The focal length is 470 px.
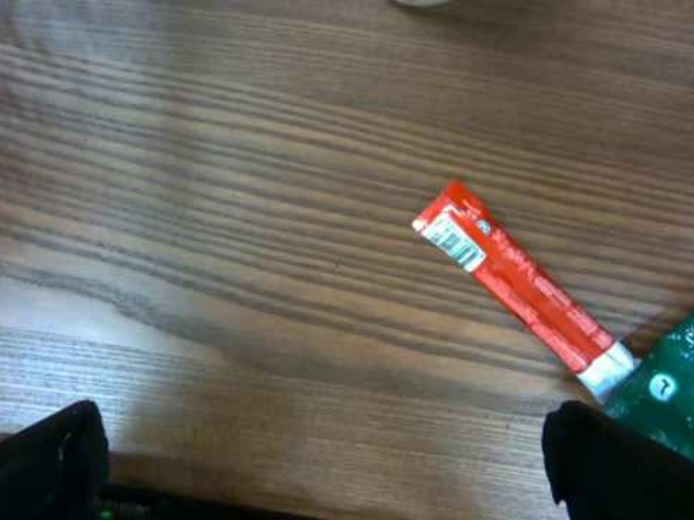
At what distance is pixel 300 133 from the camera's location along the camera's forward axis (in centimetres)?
24.4

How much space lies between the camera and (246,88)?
24.1 centimetres

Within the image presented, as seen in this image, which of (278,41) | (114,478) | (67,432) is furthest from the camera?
(114,478)

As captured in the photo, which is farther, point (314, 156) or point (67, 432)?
point (314, 156)

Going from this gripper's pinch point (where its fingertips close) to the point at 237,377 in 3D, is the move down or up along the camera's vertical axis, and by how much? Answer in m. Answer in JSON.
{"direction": "down", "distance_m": 0.032}

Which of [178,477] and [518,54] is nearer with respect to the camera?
[518,54]

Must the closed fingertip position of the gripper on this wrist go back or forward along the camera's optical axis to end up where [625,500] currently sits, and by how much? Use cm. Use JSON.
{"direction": "back", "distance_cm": 1.8}

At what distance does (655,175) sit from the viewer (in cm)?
25.0

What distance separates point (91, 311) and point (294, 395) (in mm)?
121

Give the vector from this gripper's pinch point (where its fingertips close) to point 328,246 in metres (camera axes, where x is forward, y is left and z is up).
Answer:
(0.156, 0.006, 0.041)

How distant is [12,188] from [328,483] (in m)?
0.239

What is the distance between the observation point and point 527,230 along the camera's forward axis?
25.2cm

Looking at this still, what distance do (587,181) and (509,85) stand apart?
6.5 cm

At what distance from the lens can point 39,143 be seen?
0.794 ft

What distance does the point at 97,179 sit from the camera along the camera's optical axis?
245mm

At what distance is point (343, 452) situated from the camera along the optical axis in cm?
26.6

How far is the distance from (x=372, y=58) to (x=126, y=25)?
0.417ft

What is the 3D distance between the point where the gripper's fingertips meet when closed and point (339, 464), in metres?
0.190

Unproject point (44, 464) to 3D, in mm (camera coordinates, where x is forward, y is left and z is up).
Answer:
(75, 50, -34)

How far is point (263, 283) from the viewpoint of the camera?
0.253 metres

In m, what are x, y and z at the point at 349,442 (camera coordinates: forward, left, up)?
(0.265, -0.001, -0.103)

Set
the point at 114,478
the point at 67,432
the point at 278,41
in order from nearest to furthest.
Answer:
the point at 67,432
the point at 278,41
the point at 114,478

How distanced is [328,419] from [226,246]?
11.2cm

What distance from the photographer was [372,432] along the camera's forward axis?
0.264 meters

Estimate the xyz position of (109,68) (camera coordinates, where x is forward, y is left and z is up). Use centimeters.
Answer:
(23.8, 12.3, 9.9)

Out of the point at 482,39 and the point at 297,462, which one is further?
the point at 297,462

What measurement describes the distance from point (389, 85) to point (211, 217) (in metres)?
0.116
